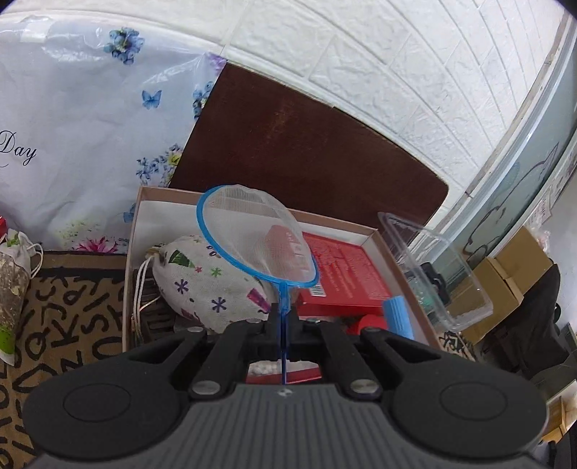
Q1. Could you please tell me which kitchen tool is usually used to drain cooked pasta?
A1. A colander

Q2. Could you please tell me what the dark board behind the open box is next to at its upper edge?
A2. A white brick-patterned wall

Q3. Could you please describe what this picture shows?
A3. A dark gripper is in front of an open box of assorted items, with a blue-rimmed, see-through paddle-like object above the box and a dark brown board behind it.

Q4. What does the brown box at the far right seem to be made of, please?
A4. It seems to be made of cardboard.

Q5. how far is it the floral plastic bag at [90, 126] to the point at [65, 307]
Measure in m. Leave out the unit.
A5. 0.178

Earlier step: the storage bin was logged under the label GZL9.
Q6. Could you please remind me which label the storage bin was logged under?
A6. The storage bin was logged under the label GZL9.

